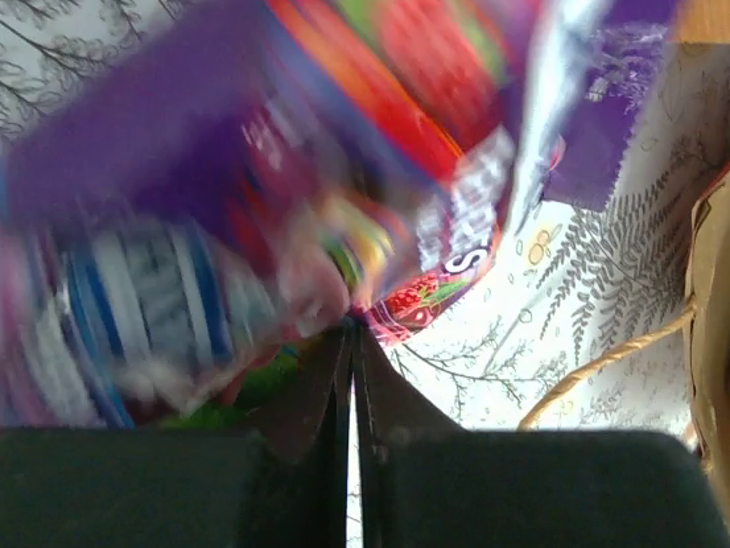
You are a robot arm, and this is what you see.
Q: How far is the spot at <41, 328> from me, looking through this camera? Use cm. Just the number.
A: 11.2
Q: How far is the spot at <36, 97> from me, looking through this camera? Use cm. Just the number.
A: 9.0
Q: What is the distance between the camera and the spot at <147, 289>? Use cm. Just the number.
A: 12.1
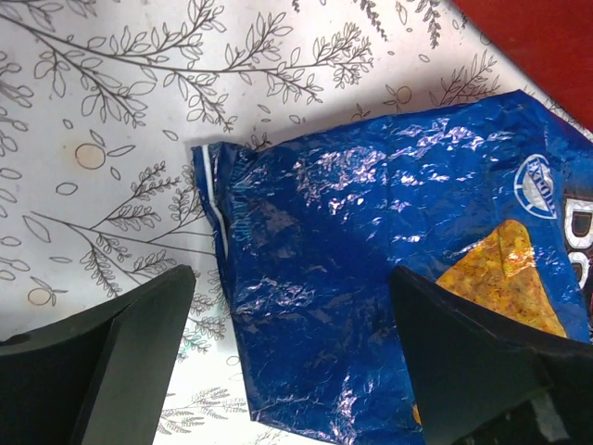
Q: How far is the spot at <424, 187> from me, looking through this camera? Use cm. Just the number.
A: 14.1
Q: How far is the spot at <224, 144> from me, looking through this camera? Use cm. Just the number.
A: 13.6
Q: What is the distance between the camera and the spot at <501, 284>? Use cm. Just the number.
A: 14.6
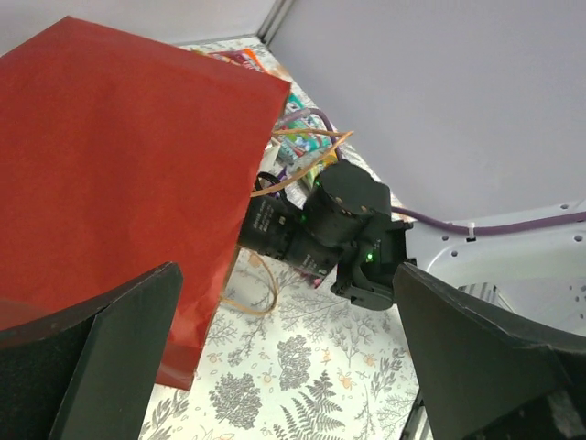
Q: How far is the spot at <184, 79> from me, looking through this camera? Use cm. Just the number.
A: 34.8
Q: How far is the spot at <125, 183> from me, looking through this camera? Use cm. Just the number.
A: 27.5
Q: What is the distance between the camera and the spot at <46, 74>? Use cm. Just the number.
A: 31.9
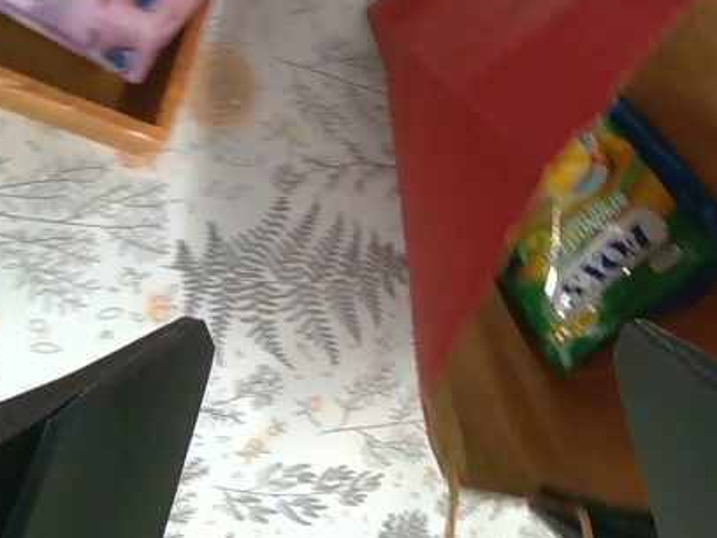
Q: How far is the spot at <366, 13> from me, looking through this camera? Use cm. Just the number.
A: 42.1
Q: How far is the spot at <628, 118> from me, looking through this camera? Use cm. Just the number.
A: 41.7
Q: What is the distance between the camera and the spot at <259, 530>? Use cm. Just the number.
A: 39.7
